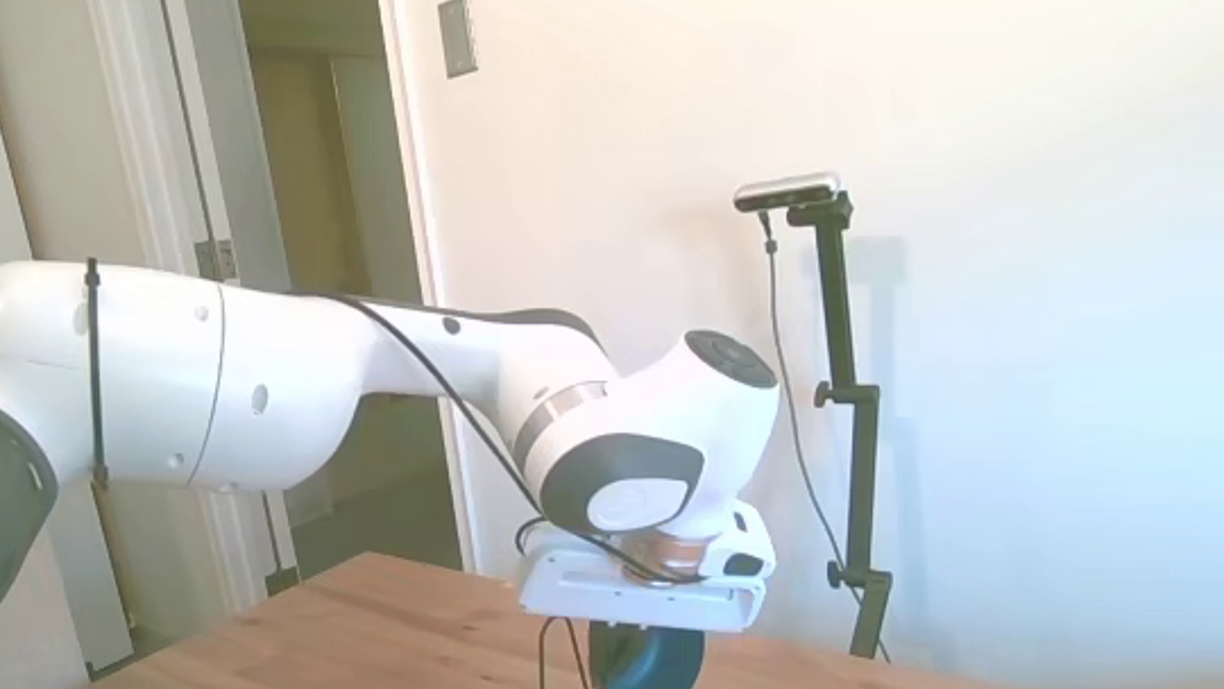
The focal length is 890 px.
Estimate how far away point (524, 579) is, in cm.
68.9
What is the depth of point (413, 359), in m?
0.585
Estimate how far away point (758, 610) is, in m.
0.712
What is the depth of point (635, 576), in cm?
67.7
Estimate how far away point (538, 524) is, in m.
0.674
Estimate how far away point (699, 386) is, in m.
0.561
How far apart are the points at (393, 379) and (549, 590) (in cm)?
21.9
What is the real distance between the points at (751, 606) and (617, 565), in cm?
11.9
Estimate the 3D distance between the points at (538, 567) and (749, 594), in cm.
17.0
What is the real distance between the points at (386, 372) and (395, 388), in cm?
2.0
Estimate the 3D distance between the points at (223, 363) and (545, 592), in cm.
35.6
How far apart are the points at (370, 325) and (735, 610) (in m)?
0.383
